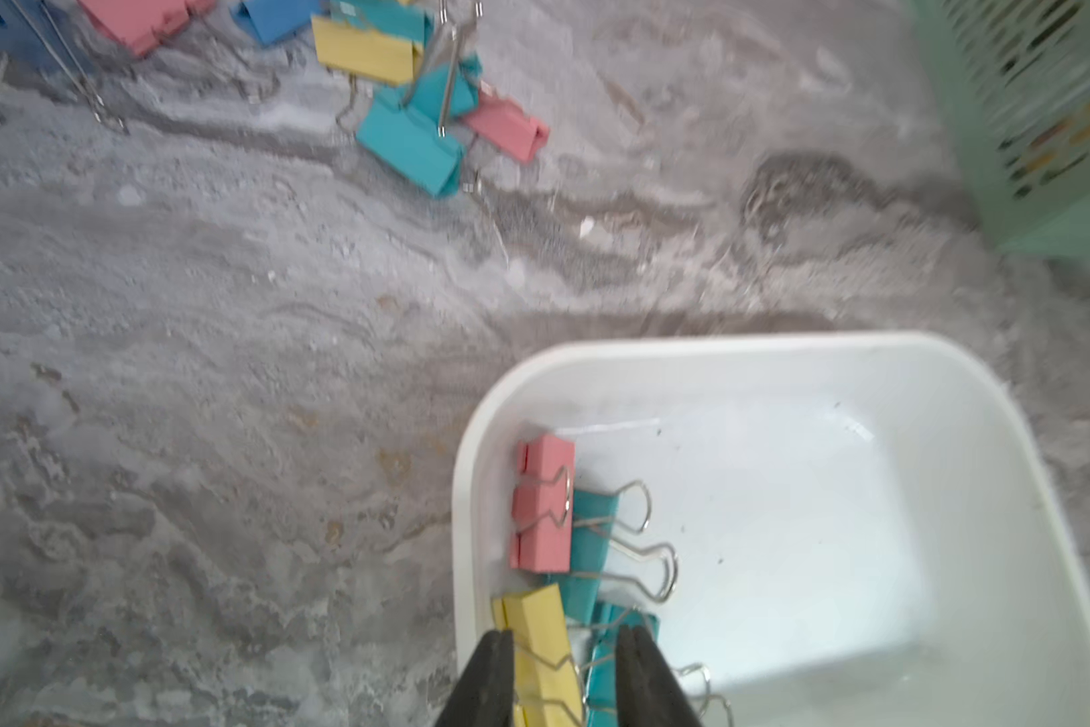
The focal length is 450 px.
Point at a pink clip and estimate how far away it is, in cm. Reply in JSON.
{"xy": [544, 506], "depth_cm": 17.3}
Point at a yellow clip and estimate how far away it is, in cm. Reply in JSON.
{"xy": [541, 671], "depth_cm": 15.9}
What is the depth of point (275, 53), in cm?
23.5
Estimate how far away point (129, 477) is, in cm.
17.3
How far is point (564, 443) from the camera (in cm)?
18.1
